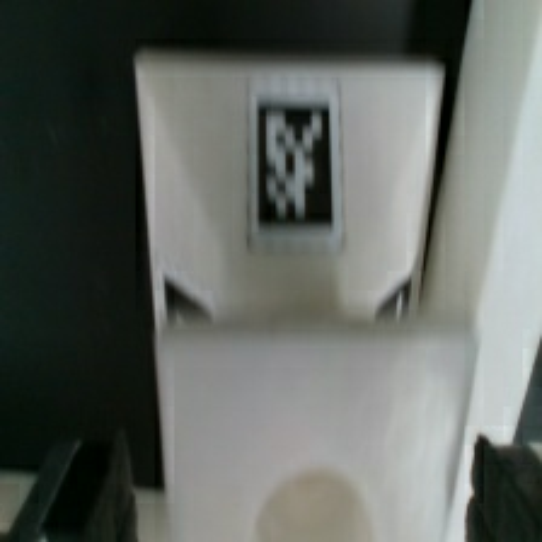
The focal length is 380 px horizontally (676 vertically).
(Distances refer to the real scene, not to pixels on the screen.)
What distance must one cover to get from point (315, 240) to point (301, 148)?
16 millimetres

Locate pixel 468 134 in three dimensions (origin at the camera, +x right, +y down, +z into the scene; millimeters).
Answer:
(56, -21, 111)

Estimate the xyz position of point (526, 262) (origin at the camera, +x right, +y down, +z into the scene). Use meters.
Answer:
(0.067, -0.001, 0.102)

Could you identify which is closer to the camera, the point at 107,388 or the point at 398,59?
the point at 398,59

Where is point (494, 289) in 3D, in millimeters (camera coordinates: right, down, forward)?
(59, 3, 103)

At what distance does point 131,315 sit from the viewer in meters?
0.132

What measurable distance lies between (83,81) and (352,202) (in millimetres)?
82

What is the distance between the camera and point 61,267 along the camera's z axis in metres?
0.127

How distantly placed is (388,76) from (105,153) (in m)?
0.085

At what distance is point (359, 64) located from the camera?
0.384ft

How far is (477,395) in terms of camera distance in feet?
0.366

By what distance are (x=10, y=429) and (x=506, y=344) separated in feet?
0.545

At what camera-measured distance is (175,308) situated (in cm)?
11.8

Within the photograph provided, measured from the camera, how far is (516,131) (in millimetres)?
94

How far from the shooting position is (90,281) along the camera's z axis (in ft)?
0.421

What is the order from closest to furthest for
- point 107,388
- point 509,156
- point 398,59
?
point 509,156 → point 398,59 → point 107,388

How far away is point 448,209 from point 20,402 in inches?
5.93

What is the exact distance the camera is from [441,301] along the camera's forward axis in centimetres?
11.8

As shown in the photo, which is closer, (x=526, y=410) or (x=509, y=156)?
(x=509, y=156)

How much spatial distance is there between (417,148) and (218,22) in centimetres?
6.1

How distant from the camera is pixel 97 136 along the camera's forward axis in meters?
0.118

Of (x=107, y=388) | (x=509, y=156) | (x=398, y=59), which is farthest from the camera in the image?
(x=107, y=388)

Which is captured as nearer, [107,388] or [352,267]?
[352,267]
